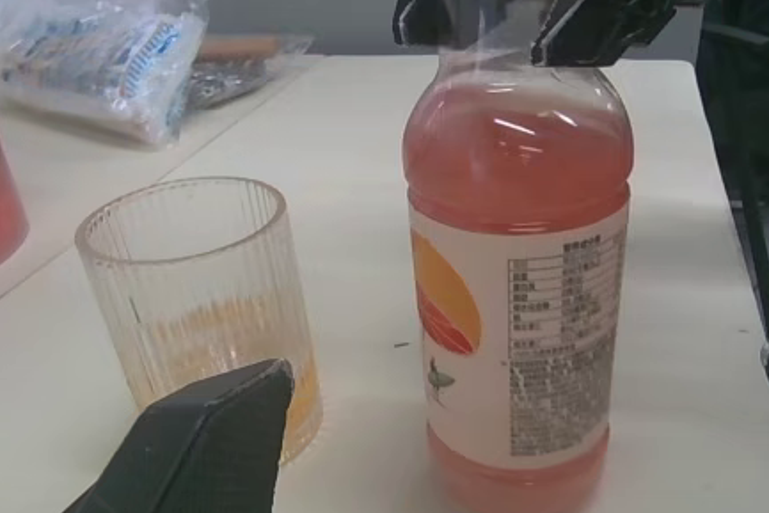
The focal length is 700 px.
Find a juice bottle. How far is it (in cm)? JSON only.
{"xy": [519, 149], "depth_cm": 17.3}
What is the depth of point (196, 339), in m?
0.23
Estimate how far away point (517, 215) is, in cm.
17.9
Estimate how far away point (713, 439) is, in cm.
26.2
